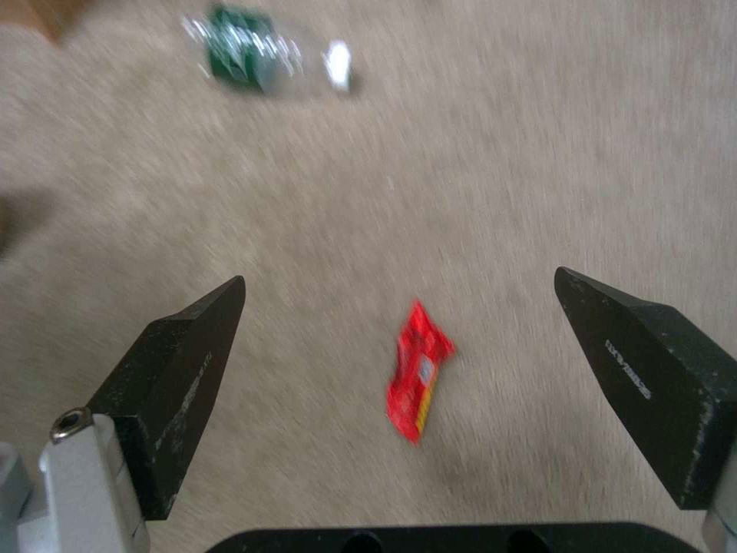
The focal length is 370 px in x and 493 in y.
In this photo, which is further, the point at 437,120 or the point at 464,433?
the point at 437,120

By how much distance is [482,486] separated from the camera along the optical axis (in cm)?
27.0

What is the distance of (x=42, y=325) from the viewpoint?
0.329 meters

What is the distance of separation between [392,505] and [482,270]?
0.164 meters

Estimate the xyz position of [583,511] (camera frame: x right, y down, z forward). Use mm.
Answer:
(152, 125, 261)

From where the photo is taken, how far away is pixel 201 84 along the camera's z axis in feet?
1.409

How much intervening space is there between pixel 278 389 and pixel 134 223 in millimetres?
201

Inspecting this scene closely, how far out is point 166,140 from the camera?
40.1cm

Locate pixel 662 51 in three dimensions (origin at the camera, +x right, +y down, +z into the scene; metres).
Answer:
(0.335, -0.193, 0.419)

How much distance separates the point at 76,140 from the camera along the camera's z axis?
0.409 meters

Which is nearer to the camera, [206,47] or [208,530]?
[208,530]

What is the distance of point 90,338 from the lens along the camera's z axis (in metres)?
0.323

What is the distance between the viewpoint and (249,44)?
0.380 m

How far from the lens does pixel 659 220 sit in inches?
13.40

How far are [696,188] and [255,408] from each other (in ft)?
1.416

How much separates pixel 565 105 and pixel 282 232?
31.3 cm

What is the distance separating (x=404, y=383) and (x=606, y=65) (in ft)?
1.187

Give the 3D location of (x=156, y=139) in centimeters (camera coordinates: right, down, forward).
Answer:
(-23.2, -11.2, 40.2)

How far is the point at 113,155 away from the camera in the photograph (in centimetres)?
39.7

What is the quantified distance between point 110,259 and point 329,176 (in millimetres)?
217

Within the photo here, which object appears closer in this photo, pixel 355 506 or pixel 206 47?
pixel 355 506
